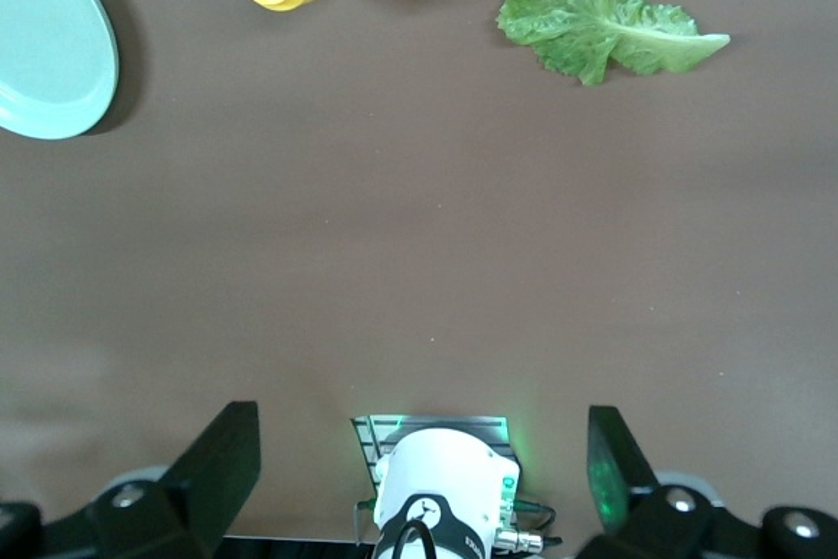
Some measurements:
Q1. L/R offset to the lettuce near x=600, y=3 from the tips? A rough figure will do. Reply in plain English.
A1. Should be 12 cm to the right.

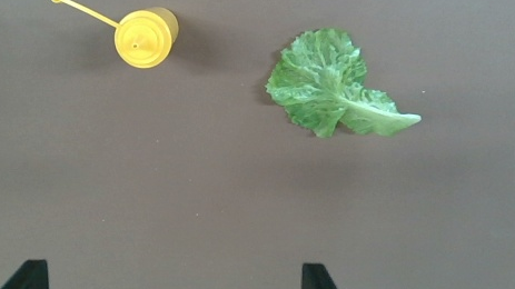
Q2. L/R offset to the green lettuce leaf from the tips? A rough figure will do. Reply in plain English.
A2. Should be 16 cm to the right.

